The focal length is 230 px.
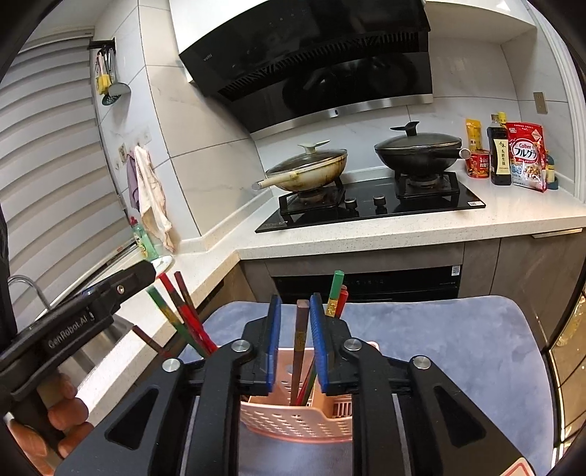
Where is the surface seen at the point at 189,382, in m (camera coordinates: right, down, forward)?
(-0.038, 0.049, 0.065)

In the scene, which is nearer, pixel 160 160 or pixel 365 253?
pixel 365 253

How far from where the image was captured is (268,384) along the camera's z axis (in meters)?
0.066

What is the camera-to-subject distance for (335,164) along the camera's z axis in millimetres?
732

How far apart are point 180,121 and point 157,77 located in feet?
0.708

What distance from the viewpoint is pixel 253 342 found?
0.273ft

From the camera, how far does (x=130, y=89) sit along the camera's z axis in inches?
21.12

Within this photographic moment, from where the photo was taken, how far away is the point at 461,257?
489 mm

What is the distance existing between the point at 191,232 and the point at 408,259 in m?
0.719

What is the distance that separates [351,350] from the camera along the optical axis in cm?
7.6

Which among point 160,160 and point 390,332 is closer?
point 390,332

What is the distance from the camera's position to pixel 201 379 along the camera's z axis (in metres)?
0.067

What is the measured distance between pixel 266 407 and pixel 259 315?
0.334 metres

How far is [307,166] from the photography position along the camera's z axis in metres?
0.711

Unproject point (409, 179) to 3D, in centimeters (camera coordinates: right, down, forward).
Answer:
(42.2, -24.4, 73.4)

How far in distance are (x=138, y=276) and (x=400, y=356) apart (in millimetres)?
356

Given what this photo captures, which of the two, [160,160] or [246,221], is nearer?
[160,160]

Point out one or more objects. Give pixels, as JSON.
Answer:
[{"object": "brown chopstick", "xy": [300, 341]}]
